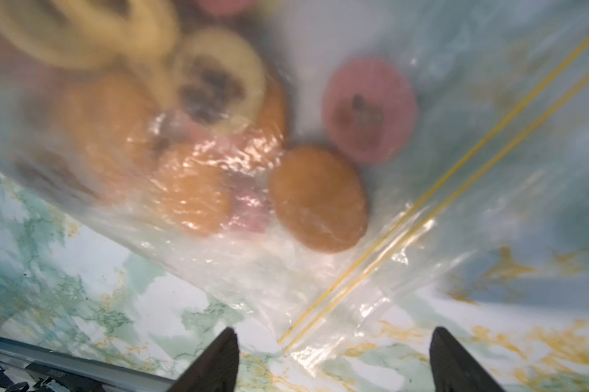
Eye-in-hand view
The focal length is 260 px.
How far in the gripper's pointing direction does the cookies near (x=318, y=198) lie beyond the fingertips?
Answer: 1.2 in
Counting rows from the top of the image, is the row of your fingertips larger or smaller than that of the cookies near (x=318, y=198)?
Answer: larger
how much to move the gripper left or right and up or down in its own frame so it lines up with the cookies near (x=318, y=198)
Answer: 0.2 in to the left / 1.5 in up
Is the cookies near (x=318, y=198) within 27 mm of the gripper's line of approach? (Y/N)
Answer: N
